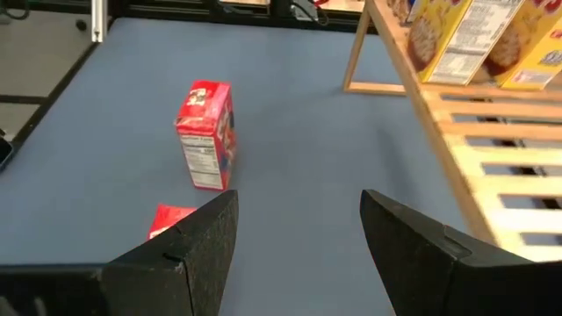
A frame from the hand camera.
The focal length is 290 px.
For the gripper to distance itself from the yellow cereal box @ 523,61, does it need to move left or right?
left
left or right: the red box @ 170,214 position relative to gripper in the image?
left
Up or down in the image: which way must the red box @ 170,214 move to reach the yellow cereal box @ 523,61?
up
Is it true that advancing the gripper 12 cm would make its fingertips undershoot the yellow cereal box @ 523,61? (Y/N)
Y
